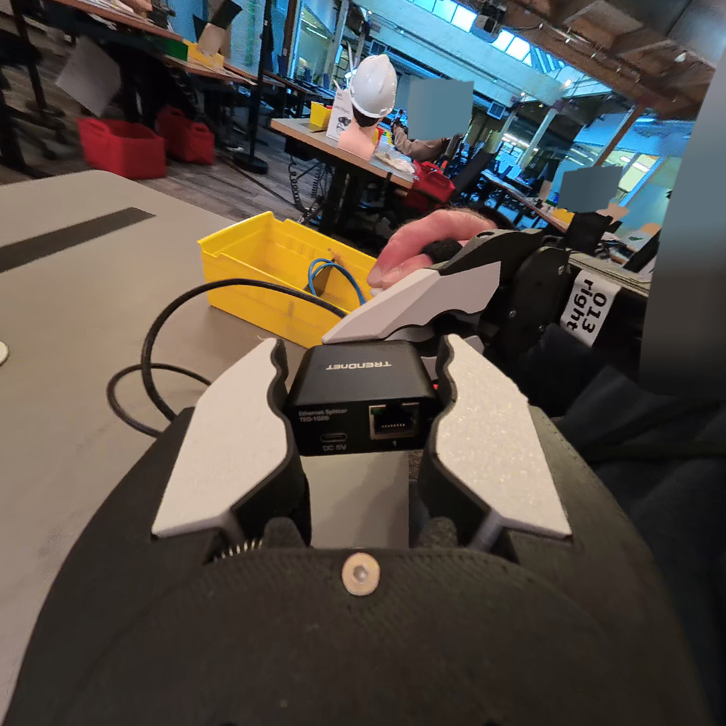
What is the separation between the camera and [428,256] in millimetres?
173

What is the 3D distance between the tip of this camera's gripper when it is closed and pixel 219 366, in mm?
324

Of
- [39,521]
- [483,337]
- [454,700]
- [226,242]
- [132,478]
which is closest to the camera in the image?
[454,700]

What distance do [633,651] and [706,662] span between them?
8.81 inches

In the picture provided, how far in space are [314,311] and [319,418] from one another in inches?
13.64

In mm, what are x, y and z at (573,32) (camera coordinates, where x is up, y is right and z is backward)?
(5157, 3276, -4750)

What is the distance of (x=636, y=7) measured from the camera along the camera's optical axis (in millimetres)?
2960

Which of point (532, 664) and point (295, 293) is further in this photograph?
point (295, 293)

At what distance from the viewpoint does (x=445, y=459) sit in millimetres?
72

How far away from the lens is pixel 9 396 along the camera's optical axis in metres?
0.291

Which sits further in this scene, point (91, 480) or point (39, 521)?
point (91, 480)

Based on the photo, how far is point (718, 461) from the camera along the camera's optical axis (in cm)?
20.7

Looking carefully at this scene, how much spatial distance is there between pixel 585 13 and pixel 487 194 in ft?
8.759

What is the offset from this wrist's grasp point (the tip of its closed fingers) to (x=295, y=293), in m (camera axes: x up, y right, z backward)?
(0.073, -0.081, -0.224)

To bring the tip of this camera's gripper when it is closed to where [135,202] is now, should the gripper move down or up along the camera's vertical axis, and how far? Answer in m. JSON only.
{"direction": "up", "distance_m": 0.324}

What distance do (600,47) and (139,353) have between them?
766.6 cm

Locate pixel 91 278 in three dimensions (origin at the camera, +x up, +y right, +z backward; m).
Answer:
(0.121, -0.390, -0.437)

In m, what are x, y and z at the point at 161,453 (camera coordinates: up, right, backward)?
(-0.022, -0.049, -0.074)

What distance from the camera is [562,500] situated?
0.208 feet

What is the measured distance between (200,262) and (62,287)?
20.1 cm

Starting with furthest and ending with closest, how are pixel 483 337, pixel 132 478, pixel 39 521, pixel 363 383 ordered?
pixel 39 521 → pixel 483 337 → pixel 363 383 → pixel 132 478

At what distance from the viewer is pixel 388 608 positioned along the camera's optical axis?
0.148 feet

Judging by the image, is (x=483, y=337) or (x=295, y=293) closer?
(x=483, y=337)

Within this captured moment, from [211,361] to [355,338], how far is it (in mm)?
327

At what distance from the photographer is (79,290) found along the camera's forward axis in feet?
1.359

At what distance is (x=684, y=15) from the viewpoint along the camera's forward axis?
2.907 meters

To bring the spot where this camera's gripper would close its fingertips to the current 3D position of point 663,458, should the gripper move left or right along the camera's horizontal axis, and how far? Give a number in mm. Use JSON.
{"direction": "right", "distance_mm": 231}
